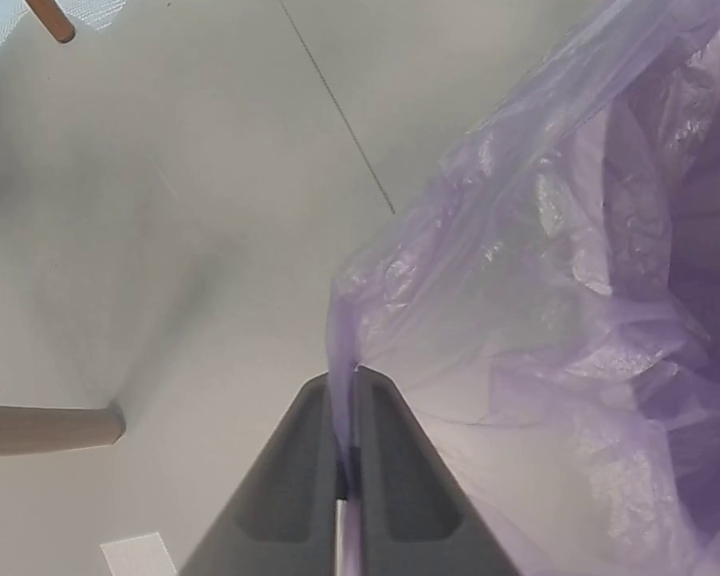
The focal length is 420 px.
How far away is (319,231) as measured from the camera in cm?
35.7

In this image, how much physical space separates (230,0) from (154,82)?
14.4cm

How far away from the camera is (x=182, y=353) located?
13.25 inches

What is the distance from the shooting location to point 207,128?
14.60 inches

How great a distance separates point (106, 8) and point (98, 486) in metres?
0.54

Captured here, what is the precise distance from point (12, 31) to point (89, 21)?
0.14m

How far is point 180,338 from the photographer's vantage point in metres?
0.34

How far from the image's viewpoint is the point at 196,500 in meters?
0.32

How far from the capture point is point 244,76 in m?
0.38

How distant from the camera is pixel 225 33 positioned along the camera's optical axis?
392 mm

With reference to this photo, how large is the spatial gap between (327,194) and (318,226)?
3.2cm

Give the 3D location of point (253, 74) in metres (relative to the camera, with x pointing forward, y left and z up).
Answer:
(0.382, 0.112, 0.218)

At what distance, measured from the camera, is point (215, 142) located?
36.9cm

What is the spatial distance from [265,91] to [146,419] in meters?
0.33

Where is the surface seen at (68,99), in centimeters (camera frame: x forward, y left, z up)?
(37.3, 33.5, 19.5)

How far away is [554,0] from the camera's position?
0.41 metres

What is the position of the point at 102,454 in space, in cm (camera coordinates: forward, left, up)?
(32.0, 21.1, -15.2)

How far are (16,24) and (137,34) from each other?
22.7 centimetres
